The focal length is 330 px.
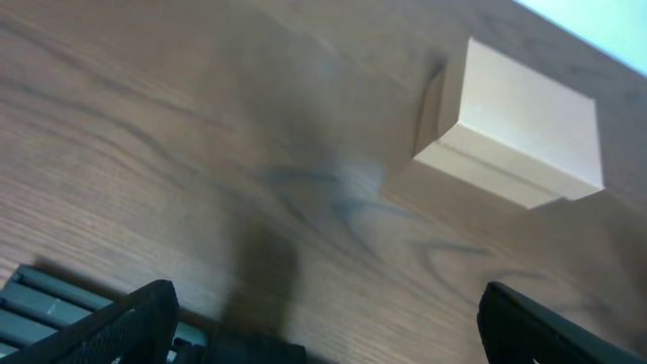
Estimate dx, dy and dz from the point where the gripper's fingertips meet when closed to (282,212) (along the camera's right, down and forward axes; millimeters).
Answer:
(-48, 0, 273)

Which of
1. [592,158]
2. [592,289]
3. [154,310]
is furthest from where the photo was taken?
[592,289]

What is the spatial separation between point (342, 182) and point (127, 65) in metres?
0.286

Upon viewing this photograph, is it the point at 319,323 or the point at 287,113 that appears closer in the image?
the point at 319,323

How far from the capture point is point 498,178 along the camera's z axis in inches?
16.63

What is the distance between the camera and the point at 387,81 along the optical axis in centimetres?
47.6

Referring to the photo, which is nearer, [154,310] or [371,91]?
[154,310]

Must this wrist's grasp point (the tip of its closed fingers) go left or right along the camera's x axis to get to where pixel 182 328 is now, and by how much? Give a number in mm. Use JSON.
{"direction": "left", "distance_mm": 128}

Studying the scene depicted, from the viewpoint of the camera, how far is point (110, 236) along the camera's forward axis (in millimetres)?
314

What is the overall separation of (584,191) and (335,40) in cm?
37.7

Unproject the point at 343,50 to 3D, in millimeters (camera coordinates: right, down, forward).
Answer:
(24, -191, 474)

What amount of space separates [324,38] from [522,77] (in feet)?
0.874

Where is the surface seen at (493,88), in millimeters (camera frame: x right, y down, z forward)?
(195, -110, 381)

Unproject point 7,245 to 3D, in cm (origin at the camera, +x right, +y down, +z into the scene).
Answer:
(-28.5, 5.6, 29.1)

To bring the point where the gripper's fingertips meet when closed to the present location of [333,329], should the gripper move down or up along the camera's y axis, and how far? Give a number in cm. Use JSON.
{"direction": "down", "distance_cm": 11.9}

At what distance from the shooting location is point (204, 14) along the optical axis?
0.430 metres

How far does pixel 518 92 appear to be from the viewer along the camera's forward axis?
15.41 inches

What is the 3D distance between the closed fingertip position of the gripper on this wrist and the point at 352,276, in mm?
280

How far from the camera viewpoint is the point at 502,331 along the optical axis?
0.084 metres

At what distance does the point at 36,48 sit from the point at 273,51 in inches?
10.31

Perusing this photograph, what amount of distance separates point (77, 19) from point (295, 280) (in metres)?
0.394

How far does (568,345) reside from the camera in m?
0.063

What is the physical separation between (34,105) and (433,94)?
1.535 ft

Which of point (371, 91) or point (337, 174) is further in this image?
point (371, 91)

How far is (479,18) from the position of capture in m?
0.587

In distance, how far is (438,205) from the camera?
426 millimetres

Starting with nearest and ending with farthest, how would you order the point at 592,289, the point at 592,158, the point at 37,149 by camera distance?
1. the point at 37,149
2. the point at 592,158
3. the point at 592,289
